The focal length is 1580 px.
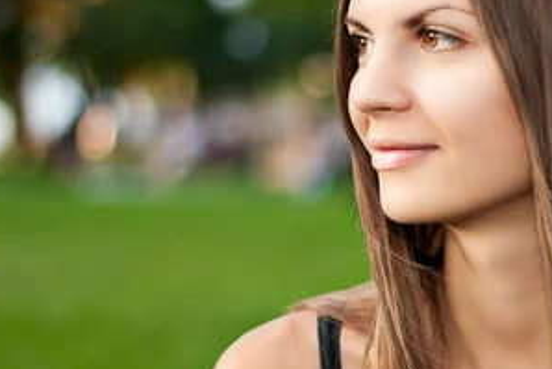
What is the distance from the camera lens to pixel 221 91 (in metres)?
71.3

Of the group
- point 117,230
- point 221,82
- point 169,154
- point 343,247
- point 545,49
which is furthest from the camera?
point 221,82

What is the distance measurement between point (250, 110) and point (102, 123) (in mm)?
10448

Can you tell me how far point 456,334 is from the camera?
2924 mm

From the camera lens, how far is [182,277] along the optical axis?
630 inches

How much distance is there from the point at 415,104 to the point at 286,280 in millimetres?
12272

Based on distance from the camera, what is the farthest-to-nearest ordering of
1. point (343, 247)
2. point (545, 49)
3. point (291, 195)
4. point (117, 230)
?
point (291, 195), point (117, 230), point (343, 247), point (545, 49)

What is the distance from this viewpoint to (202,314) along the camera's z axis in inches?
497

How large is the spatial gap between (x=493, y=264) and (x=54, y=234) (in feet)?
67.3

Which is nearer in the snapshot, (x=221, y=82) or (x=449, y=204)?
(x=449, y=204)

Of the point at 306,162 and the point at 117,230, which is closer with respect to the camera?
the point at 117,230

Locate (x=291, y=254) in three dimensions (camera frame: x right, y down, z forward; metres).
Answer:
(0.18, 0.81, 18.15)

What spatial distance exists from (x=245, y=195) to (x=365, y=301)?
115 feet

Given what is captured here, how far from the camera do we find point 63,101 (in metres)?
80.1

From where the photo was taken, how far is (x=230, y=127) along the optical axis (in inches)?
2675

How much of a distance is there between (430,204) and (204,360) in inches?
301

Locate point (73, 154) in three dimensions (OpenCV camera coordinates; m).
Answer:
(-7.16, -1.04, 56.35)

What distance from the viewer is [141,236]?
2272cm

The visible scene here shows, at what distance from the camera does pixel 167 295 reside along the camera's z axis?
46.5 ft

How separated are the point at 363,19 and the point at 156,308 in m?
10.5

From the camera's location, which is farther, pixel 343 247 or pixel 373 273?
pixel 343 247

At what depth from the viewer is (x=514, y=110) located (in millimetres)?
2608

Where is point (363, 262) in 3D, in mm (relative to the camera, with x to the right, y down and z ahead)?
(1020, 902, 18294)
